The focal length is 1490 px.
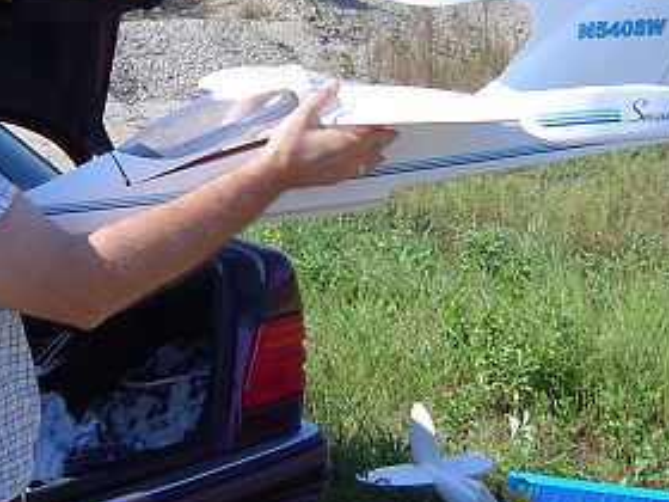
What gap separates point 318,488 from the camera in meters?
3.87

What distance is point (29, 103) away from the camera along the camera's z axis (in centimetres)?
416

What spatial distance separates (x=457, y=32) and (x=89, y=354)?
438 inches

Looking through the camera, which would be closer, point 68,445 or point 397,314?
point 68,445

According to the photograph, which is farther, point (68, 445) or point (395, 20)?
point (395, 20)

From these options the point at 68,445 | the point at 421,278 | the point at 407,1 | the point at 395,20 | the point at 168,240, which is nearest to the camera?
the point at 168,240

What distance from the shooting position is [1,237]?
196 centimetres

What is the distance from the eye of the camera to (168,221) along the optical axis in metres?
2.06

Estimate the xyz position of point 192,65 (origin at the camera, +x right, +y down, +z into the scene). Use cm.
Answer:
(-141, -184, 1477)

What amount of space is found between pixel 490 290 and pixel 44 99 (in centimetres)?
297

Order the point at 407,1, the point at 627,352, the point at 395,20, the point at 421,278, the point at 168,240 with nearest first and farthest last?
1. the point at 168,240
2. the point at 407,1
3. the point at 627,352
4. the point at 421,278
5. the point at 395,20

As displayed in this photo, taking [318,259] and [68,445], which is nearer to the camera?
[68,445]

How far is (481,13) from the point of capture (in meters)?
15.5

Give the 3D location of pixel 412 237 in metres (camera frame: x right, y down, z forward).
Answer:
(0.40, -0.07, 7.75)

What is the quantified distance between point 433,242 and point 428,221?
0.57m

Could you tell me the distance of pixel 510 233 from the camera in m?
7.78

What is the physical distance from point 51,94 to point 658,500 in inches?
84.0

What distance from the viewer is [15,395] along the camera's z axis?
2.20m

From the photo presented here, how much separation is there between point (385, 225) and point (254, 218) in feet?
19.7

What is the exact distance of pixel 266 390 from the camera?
148 inches

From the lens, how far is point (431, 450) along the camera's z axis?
4.54 m

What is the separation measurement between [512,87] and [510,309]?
1624mm

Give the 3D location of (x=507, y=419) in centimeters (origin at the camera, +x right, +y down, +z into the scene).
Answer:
(62, 60, 543)
